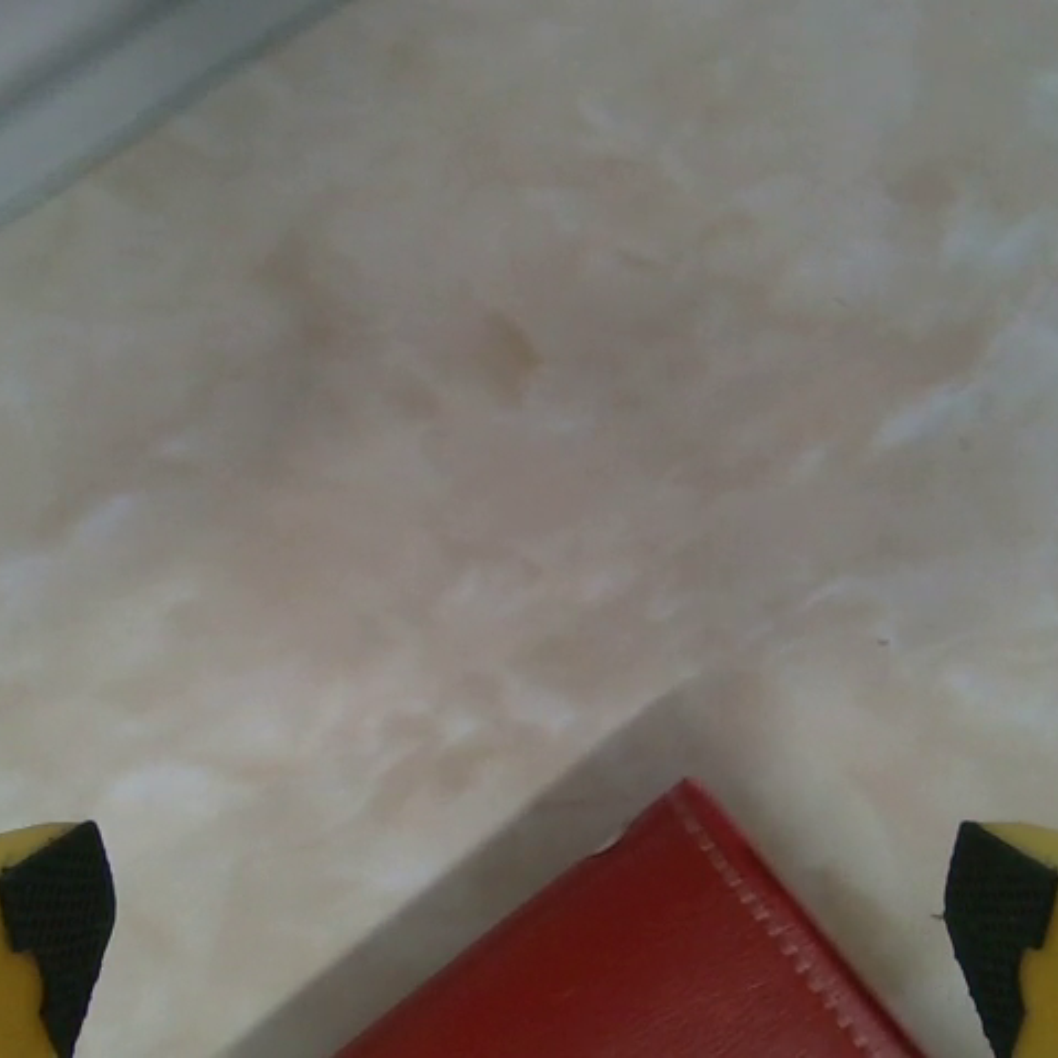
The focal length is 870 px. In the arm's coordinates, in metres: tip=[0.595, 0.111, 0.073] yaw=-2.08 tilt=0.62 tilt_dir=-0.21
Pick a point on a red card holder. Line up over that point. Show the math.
Red card holder: at (668, 948)
Spot straight below the gripper: (596, 790)
Gap right in the image ~ 0.013 m
Gap up in the image ~ -0.020 m
Image right, in the arm's axes = (cos(yaw), sin(yaw)) = (cos(-2.08), sin(-2.08)) = (-0.487, -0.873)
Image up, in the arm's axes = (-sin(yaw), cos(yaw)) = (0.873, -0.487)
Move = gap right * image right + gap up * image up = 0.013 * (-0.487, -0.873) + (-0.020) * (0.873, -0.487) = (-0.024, -0.002) m
Goal = tip + move = (0.595, 0.111) + (-0.024, -0.002) = (0.571, 0.109) m
Distance to move = sqrt((-0.024)**2 + (-0.002)**2) = 0.024 m
Already lined up (within 0.02 m)? 0.024 >= 0.02, so no
